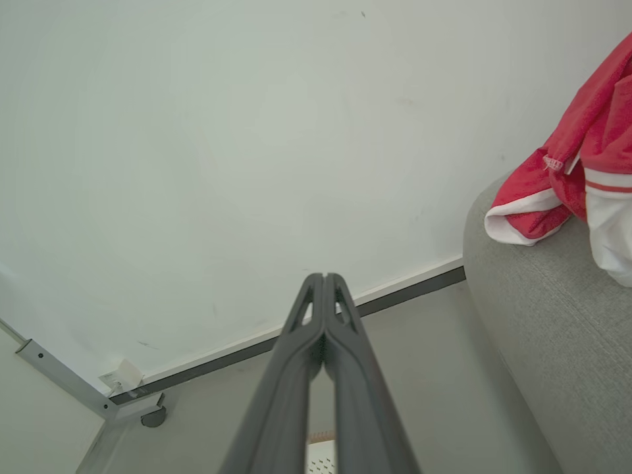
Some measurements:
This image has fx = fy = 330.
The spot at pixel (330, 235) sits 72.7 centimeters from the camera.
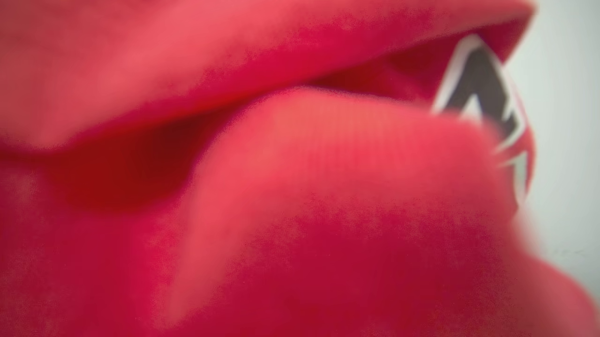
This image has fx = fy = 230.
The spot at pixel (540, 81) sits 37.4 centimeters from the camera.
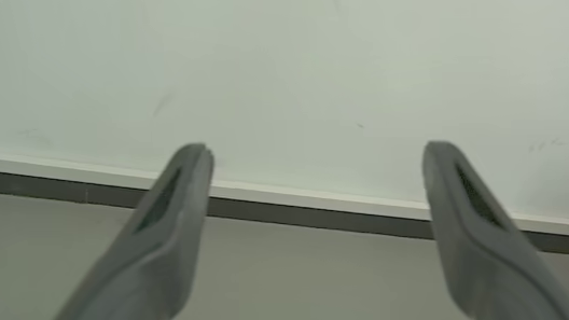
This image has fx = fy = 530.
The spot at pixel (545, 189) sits 82.7 centimeters from the camera.
